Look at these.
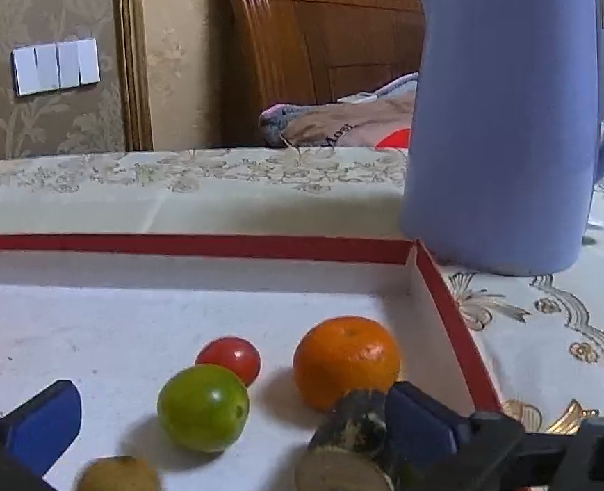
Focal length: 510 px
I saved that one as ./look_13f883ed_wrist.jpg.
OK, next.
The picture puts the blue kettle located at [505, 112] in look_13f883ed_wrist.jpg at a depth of 12 inches.
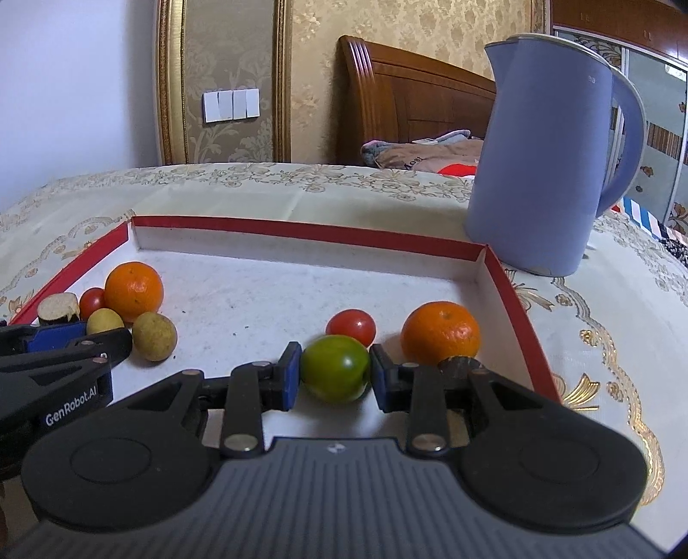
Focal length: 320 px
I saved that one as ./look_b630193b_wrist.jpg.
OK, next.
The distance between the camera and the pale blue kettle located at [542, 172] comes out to 9 inches.
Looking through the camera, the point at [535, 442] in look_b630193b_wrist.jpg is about 2 inches away.
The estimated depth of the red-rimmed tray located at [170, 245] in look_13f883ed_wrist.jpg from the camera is 12 inches.
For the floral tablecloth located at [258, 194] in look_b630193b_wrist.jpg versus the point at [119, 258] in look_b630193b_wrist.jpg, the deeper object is the floral tablecloth located at [258, 194] in look_b630193b_wrist.jpg.
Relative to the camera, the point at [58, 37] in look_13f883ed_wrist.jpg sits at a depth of 34 inches.
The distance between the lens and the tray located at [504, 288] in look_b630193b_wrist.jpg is 8 inches.
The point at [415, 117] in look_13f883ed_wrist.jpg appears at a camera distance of 15 inches.
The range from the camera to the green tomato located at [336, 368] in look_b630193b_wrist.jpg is 5 inches.
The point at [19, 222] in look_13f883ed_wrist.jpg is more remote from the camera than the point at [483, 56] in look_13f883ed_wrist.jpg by 4 inches.
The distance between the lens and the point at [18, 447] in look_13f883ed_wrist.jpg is 4 inches.
